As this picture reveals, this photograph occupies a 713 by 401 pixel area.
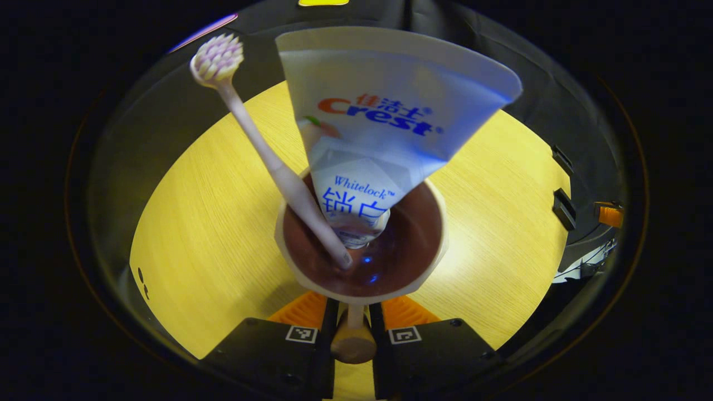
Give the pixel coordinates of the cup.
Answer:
(394,264)

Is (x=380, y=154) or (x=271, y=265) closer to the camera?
(x=380, y=154)

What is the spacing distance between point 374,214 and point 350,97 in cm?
5.3

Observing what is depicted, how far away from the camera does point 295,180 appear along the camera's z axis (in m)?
0.076

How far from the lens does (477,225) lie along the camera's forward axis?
16.0 cm

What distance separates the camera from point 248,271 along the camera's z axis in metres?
0.157

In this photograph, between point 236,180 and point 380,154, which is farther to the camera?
point 236,180

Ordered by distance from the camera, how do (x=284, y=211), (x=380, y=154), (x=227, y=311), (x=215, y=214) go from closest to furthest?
(x=380, y=154) → (x=284, y=211) → (x=227, y=311) → (x=215, y=214)

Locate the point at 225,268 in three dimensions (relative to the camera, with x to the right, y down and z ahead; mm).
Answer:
(-154, 85, 155)

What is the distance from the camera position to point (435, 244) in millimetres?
80

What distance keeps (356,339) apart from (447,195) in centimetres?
17.3

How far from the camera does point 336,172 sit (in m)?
0.062

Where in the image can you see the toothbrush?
[262, 150]

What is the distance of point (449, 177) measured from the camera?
0.604ft

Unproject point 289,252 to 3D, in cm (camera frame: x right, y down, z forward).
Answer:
(-3.0, 2.4, 7.4)

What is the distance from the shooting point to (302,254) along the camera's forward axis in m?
0.085

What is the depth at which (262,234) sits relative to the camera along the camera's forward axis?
0.174 metres

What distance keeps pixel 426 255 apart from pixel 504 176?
20.9 centimetres

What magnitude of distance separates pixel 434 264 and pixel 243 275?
0.188m
